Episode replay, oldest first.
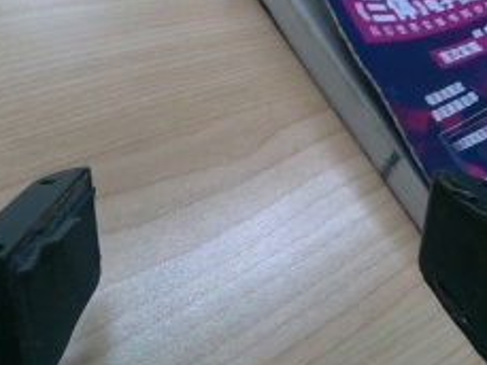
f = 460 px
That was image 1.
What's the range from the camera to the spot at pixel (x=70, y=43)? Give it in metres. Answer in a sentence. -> I'd say 0.171 meters.
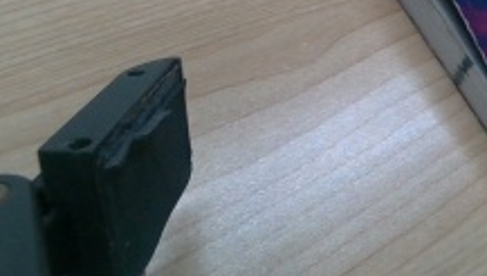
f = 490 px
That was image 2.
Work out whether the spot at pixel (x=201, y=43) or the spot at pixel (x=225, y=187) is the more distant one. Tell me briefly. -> The spot at pixel (x=201, y=43), I'd say.
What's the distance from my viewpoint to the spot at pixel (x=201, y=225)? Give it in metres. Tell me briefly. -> About 0.130 meters.
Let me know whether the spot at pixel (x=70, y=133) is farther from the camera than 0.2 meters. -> No.
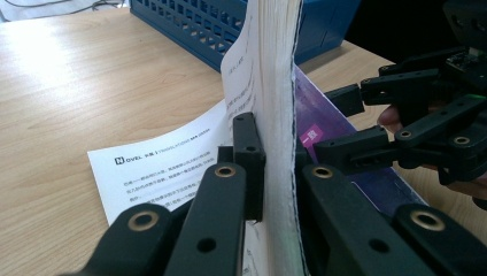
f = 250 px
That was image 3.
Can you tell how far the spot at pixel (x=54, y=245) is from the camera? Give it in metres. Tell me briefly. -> Close to 0.145 meters.
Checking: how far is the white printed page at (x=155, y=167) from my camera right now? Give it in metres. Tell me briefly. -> Around 0.194 meters.
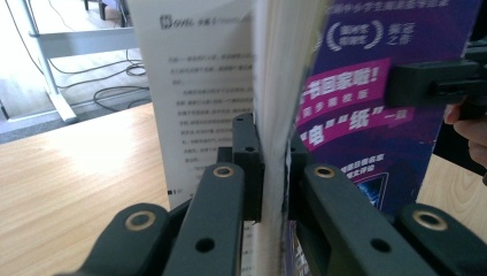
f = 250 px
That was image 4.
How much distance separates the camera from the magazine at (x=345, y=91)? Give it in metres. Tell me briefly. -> 0.136 meters from the camera.
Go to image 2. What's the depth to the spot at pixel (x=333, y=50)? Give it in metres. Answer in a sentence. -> It's roughly 0.157 meters from the lens.
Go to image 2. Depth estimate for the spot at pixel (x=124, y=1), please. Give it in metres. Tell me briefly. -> Looks like 0.162 meters.
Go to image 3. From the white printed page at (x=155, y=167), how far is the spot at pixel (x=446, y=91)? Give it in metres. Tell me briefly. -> Straight line: 0.208 meters.
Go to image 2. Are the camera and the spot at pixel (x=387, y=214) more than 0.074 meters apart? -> Yes.
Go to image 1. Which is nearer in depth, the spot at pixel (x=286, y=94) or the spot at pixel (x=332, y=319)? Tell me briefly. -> The spot at pixel (x=332, y=319), by the look of it.
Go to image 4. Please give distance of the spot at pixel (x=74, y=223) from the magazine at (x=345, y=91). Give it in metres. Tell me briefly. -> Somewhere around 0.290 meters.
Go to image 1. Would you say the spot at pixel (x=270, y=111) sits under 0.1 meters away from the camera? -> No.
